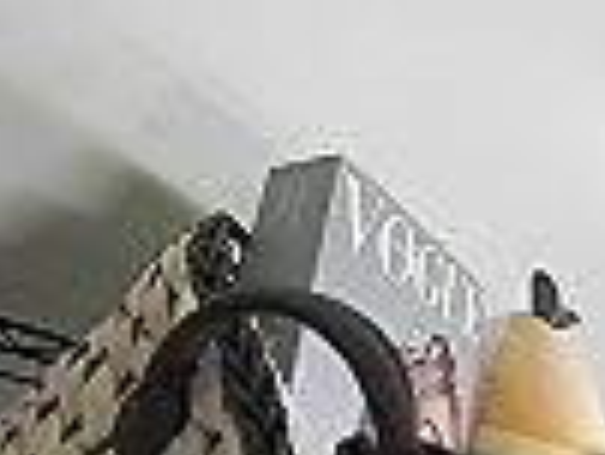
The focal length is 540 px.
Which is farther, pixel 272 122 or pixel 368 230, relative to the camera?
pixel 272 122

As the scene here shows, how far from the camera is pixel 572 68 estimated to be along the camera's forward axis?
0.457m

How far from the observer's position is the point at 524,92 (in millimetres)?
455

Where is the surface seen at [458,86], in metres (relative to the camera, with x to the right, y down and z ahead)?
(0.121, -0.110, 0.426)

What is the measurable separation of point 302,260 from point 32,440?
0.139m

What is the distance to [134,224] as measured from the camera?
38.7 cm

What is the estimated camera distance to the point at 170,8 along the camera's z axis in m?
0.309

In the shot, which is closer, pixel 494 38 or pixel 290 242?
pixel 290 242

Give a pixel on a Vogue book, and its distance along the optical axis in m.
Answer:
(386, 272), 0.269 m

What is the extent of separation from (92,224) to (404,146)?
9.85 inches

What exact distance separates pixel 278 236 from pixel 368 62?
190mm

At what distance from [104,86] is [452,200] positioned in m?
0.328

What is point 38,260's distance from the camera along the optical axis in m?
0.372

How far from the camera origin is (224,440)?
0.164 metres

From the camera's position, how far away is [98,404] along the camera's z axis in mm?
208

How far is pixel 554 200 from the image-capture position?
569mm

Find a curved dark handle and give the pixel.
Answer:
[284,302]

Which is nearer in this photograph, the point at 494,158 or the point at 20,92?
the point at 20,92

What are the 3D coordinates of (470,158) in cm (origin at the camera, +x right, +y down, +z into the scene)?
(14.8, -6.1, 48.3)
